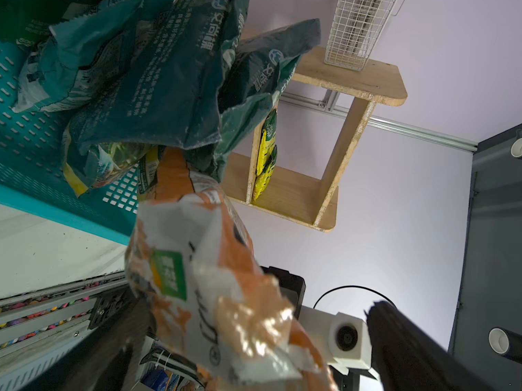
Query: What translation, sideways and vertical only, points the jaws at the green fertilizer bag at <270, 54> (mm)? Format: JSON Count left and down as positive.
Result: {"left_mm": -9, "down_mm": -90}
Query: what is distance of the green fertilizer bag at <270, 54> to the camera
(in mm) Format: JSON
Result: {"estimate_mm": 235}
